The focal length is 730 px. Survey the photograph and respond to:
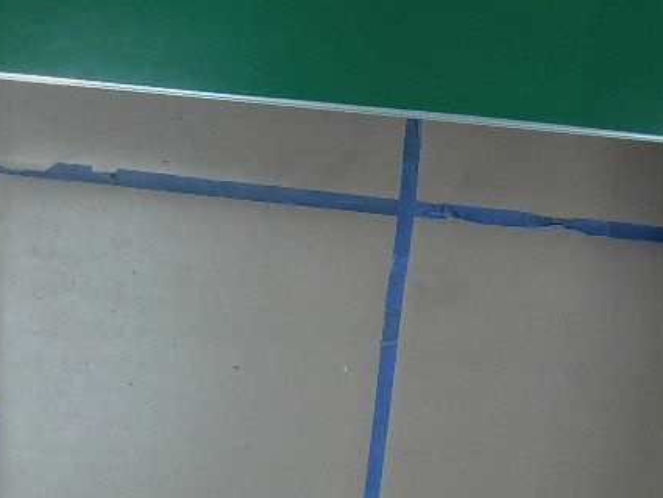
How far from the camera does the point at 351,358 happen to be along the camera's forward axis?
1.485ft

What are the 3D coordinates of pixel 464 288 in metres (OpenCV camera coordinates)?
(0.082, 0.024, 0.447)

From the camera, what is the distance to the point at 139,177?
0.45m

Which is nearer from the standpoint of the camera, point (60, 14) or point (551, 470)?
point (60, 14)

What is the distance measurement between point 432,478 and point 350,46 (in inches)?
10.67

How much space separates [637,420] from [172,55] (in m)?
0.35

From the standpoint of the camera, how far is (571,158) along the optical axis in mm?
437

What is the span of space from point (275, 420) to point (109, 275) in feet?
0.45

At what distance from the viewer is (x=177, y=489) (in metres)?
0.46

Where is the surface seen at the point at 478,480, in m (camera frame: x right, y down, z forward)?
(0.094, 0.149, 0.458)

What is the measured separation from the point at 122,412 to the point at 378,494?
0.561ft

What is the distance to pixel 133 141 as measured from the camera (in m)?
0.44

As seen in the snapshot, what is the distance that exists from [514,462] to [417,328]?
0.11 meters

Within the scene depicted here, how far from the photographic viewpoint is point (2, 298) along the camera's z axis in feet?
1.49

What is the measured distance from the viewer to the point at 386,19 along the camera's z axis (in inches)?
14.29

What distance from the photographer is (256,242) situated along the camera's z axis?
1.467 feet

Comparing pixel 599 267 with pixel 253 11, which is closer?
pixel 253 11

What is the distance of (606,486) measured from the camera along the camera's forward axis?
45.6 cm

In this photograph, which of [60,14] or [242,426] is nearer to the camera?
[60,14]

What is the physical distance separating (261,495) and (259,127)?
0.763 feet

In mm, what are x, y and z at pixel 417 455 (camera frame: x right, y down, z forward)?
(55, 132, 457)
